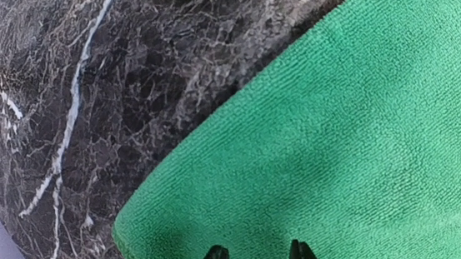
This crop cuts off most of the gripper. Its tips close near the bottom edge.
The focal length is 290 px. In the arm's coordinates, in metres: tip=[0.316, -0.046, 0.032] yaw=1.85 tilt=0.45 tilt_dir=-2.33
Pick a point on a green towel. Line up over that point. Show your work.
Green towel: pixel (373, 148)
Where the gripper would land: (269, 234)
Gap right in the picture: about 0.040 m
Gap up in the picture: about 0.037 m
Picture right, in the arm's axes = (cos(yaw), sin(yaw)) = (cos(1.85), sin(1.85)) = (-0.276, 0.961)
Picture up, in the arm's axes = (-sin(yaw), cos(yaw)) = (-0.961, -0.276)
Move = gap right * picture right + gap up * picture up = 0.040 * (-0.276, 0.961) + 0.037 * (-0.961, -0.276) = (-0.047, 0.028) m
Goal = tip + move = (0.316, -0.046) + (-0.047, 0.028) = (0.269, -0.018) m
Length of the move = sqrt((-0.047)^2 + 0.028^2) = 0.055 m
Lined up already (within 0.02 m)? 0.055 >= 0.02, so no
